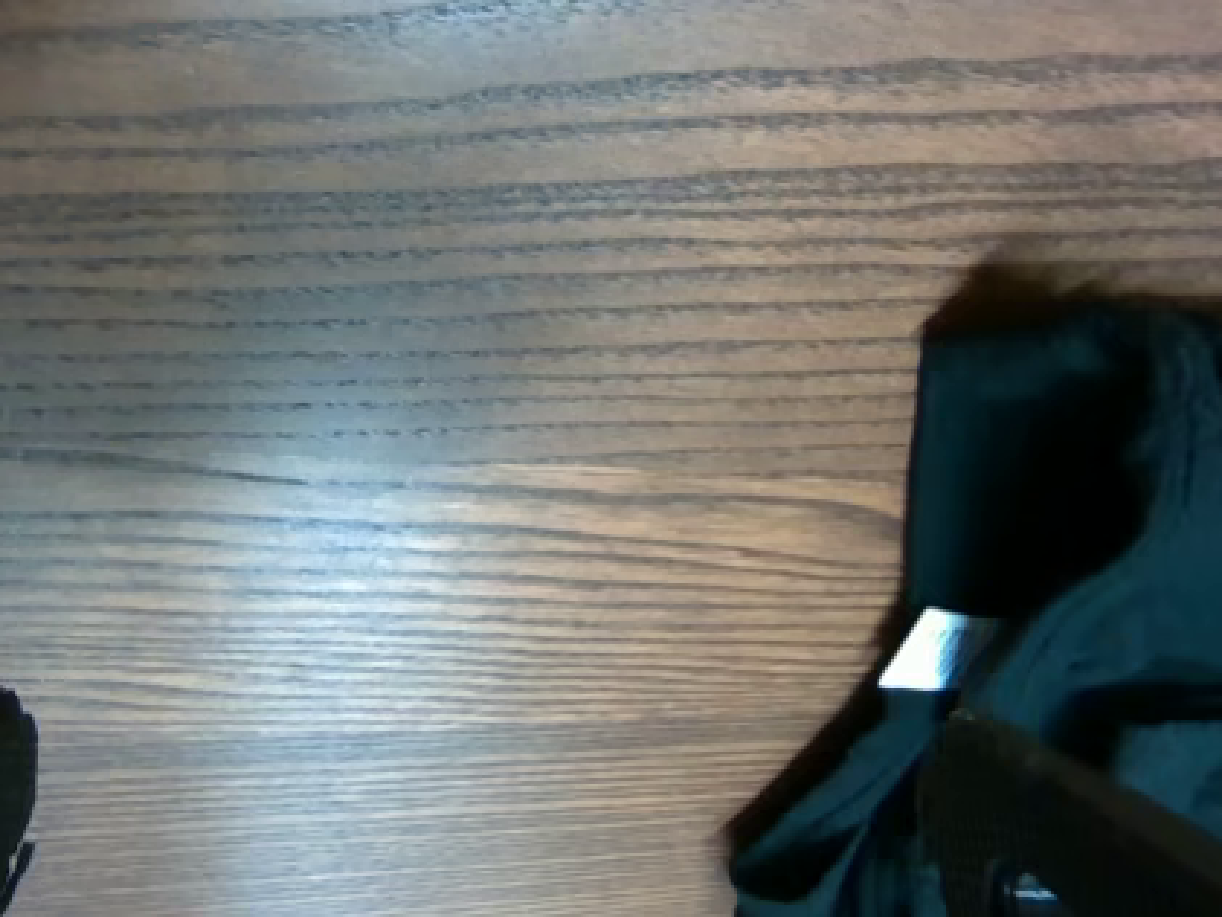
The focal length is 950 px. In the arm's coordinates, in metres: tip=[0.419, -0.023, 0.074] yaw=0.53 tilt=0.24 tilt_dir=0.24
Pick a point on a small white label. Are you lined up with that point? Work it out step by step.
Small white label: pixel (924, 651)
Going straight down, the gripper lands at: (372, 372)
Error right in the picture: about 0.133 m
Error up in the picture: about -0.093 m
Picture right, in the arm's axes = (cos(yaw), sin(yaw)) = (cos(0.53), sin(0.53)) = (0.863, 0.506)
Picture up, in the arm's axes = (-sin(yaw), cos(yaw)) = (-0.506, 0.863)
Move = error right * picture right + error up * picture up = 0.133 * (0.863, 0.506) + (-0.093) * (-0.506, 0.863) = (0.162, -0.013) m
Goal = tip + move = (0.419, -0.023) + (0.162, -0.013) = (0.581, -0.036) m
Length of the move = sqrt(0.162^2 + (-0.013)^2) = 0.163 m
Lined up (within 0.02 m)? 0.163 >= 0.02, so no
